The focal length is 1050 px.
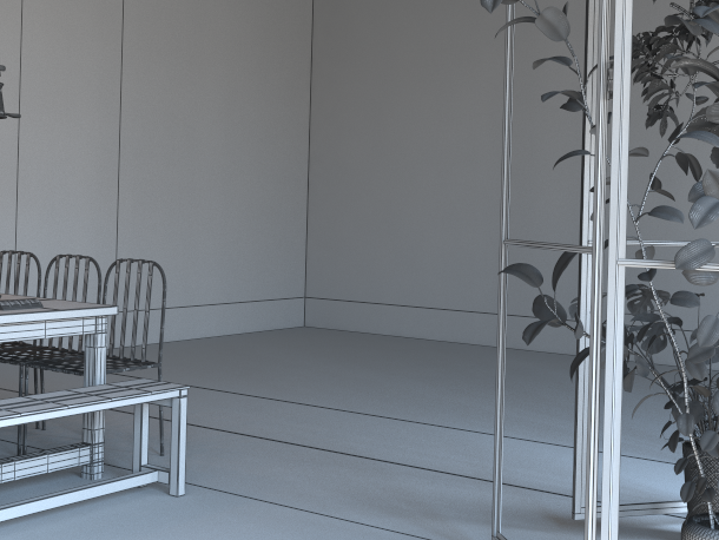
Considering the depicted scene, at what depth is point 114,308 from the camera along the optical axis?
4923 mm

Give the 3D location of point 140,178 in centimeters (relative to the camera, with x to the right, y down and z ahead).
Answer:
(-195, -82, 953)

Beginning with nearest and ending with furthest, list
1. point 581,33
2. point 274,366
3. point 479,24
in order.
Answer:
point 274,366
point 581,33
point 479,24

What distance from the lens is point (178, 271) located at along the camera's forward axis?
9.95 m

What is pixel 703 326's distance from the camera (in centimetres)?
296

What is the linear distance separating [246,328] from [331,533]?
6657mm

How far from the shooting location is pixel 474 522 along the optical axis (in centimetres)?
430

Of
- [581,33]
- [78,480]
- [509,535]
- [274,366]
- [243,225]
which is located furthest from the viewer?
[243,225]

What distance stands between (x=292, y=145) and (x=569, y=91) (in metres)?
8.13

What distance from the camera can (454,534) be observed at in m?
4.15

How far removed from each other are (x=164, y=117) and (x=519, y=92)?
130 inches

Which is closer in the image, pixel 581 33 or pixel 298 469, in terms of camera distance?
pixel 298 469

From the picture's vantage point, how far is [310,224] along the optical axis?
11.3 metres

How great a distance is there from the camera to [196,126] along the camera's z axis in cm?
1001

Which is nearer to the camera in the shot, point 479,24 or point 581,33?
point 581,33

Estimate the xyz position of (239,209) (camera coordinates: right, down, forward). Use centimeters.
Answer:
(-118, -61, 1053)

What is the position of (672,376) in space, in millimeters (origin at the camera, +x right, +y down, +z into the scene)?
(2506, 858, 8257)

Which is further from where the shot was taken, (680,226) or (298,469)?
(680,226)

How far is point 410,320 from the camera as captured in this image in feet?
34.6

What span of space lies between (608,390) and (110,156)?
277 inches

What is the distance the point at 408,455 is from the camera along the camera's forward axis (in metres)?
5.47

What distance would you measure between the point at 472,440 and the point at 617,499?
2890 millimetres

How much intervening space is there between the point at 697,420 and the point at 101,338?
2708 millimetres
